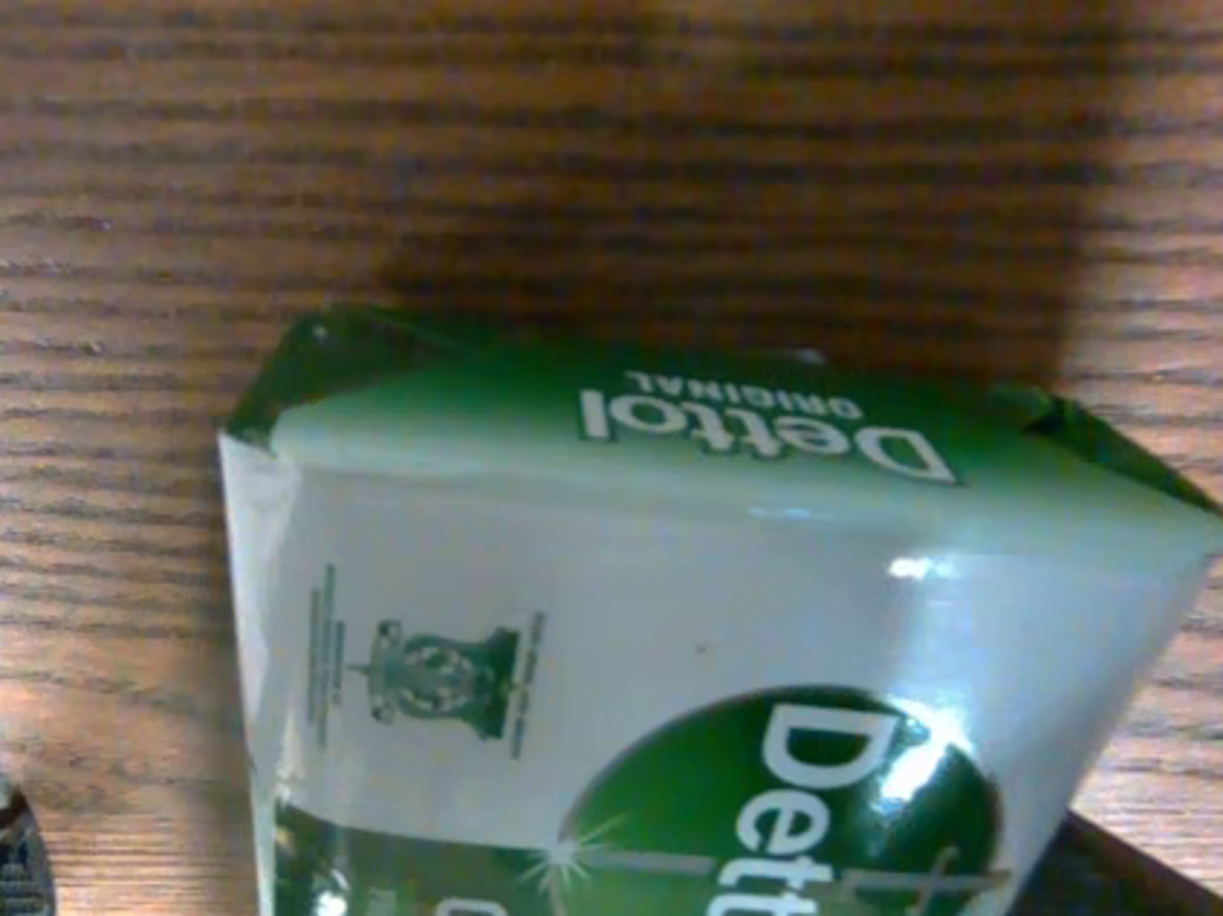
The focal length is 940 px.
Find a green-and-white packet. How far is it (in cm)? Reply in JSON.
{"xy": [712, 619], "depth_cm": 5.0}
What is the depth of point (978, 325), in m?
0.070
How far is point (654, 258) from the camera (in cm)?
6.8
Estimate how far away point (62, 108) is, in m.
0.063
